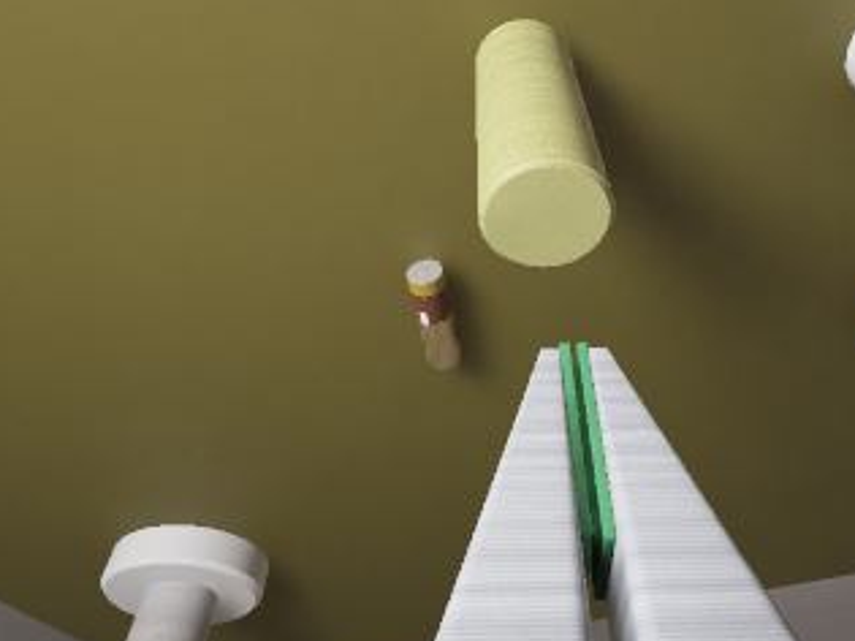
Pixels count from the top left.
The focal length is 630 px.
Q: What's the approach distance from the fingertips to the cylinder, in cm? Format: JSON
A: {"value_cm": 4.6}
Q: Left or right of the claw is the battery? Format: JSON
A: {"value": "left"}
Q: How far apart sideways are the gripper tips and the surface at (275,101), and in what direction, in cm? Format: JSON Count right as positive.
A: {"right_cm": -8.4}
Q: Which side of the fingers is the cylinder on, and how far over, in cm? Format: JSON Count right as positive.
A: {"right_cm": -0.4}
Q: Relative to the gripper, how far over to the left or right is the surface at (473,509), in cm? Format: JSON Count right as positive.
A: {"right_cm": -2.9}
Q: Fingertips: closer than 26 centimeters to the surface at (560,313)? Format: JSON
A: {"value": true}
